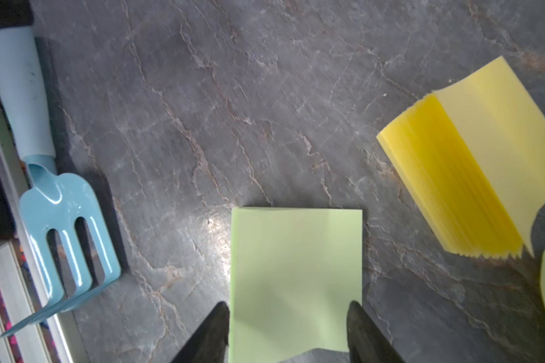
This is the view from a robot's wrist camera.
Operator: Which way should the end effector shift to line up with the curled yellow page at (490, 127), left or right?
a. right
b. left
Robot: a.
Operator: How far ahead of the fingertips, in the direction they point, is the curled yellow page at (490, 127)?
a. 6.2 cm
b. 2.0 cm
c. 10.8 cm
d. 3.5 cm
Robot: a.
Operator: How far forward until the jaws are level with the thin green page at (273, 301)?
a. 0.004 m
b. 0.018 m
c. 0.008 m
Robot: b.
